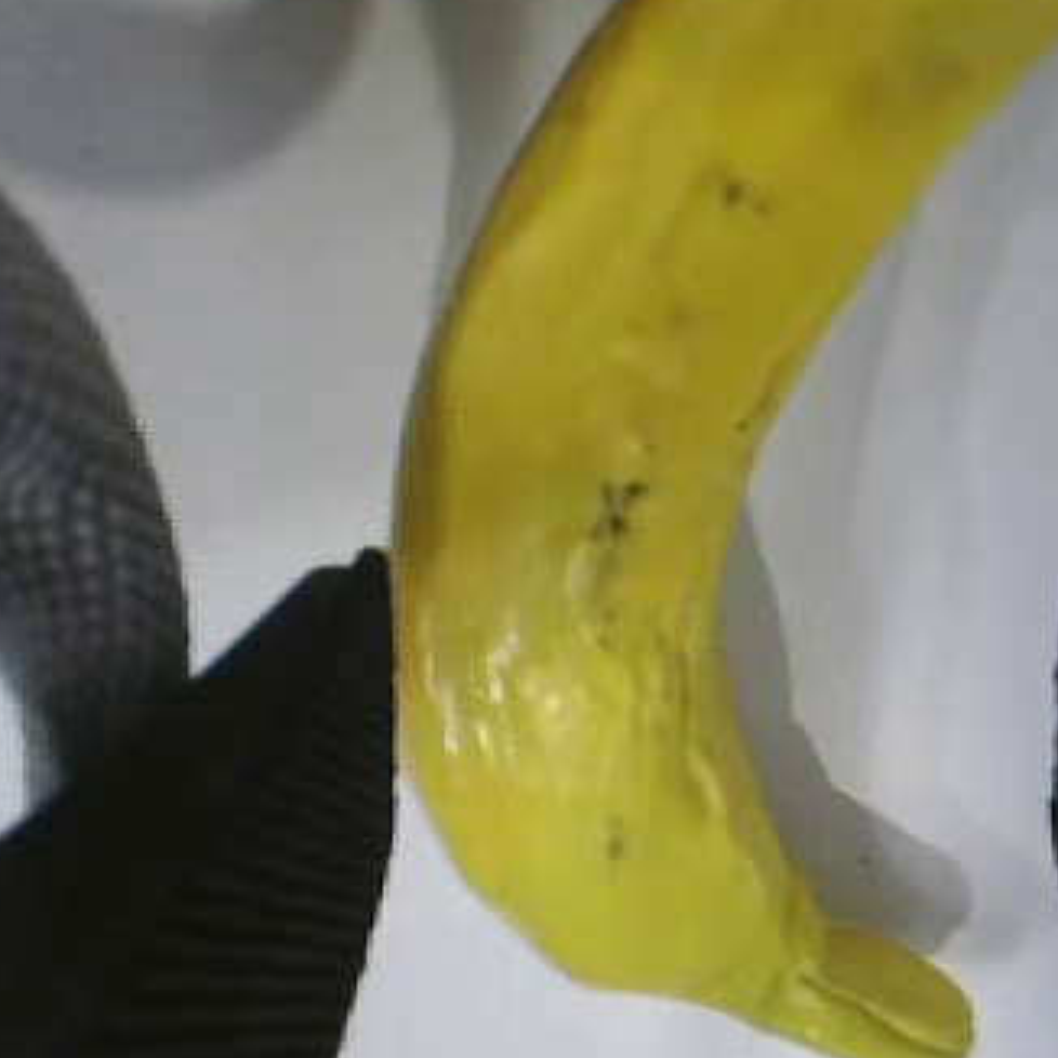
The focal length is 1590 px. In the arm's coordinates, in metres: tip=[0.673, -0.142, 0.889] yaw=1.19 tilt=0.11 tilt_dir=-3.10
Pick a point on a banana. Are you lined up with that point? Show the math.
Banana: at (666, 494)
Spot straight below the gripper: (728, 487)
Error right in the image ≈ -0.006 m
Error up in the image ≈ 0.000 m
Image right, in the arm's axes = (cos(yaw), sin(yaw)) = (cos(1.19), sin(1.19)) = (0.372, 0.928)
Image up, in the arm's axes = (-sin(yaw), cos(yaw)) = (-0.928, 0.372)
Move = error right · image right + error up · image up = -0.006 · (0.372, 0.928) + 0.000 · (-0.928, 0.372) = (-0.002, -0.006) m
Target = tip + move = (0.673, -0.142) + (-0.002, -0.006) = (0.671, -0.148) m
Length of the move = √((-0.002)² + (-0.006)²) = 0.006 m
Lined up (within 0.02 m)? 0.006 < 0.02, so yes
